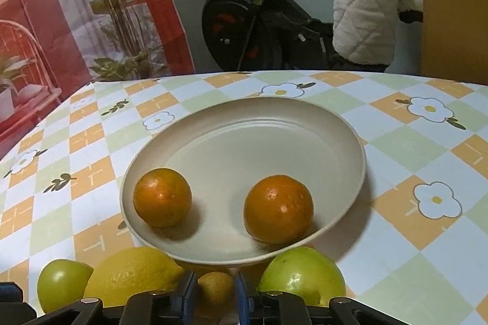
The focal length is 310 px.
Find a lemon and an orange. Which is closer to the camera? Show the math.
Lemon: at (129, 272), depth ≈ 15.9 cm
Orange: at (279, 204), depth ≈ 18.0 cm
Comparison: 15.9 < 18.0
Answer: lemon
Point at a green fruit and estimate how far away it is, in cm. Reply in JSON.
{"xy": [302, 272], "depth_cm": 14.3}
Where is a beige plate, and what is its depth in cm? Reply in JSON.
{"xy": [226, 146], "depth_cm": 29.0}
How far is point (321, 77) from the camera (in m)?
0.371
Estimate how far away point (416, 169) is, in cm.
21.9
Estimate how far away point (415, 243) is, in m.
0.177
